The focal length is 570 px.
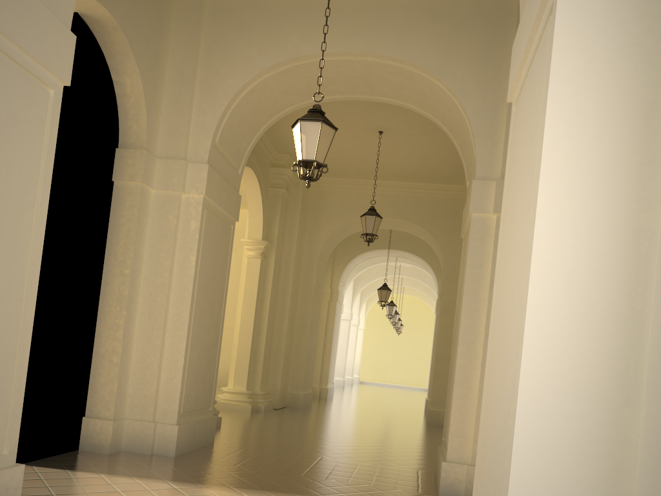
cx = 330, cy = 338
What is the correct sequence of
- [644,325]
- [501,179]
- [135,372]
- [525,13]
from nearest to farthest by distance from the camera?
[644,325], [525,13], [501,179], [135,372]

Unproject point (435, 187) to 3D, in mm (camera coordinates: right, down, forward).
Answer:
(2893, -4152, 15590)

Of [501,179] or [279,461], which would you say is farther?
[279,461]

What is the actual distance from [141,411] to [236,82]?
15.3 feet

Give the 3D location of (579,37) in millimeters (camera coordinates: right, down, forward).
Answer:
(1196, -1443, 2710)

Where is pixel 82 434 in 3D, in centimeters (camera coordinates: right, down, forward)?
(-323, 125, 736)

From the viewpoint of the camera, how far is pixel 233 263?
21.2 metres

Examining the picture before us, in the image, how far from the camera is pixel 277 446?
30.5 feet

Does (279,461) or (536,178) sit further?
(279,461)

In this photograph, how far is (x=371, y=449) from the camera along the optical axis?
1012cm

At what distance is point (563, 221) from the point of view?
268cm

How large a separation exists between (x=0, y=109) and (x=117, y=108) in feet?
12.0

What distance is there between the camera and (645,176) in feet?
8.64

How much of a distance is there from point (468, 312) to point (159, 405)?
4294mm

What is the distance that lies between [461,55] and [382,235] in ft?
43.1

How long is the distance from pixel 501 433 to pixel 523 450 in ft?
1.20

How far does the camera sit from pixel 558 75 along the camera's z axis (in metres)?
2.72

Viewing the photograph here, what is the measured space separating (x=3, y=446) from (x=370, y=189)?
13110 mm

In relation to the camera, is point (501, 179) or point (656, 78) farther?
point (501, 179)

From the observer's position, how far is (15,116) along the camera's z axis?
165 inches

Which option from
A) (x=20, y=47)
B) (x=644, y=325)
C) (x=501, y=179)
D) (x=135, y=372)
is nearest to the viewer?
(x=644, y=325)

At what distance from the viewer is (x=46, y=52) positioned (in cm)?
439

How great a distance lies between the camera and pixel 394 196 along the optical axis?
15.9 meters
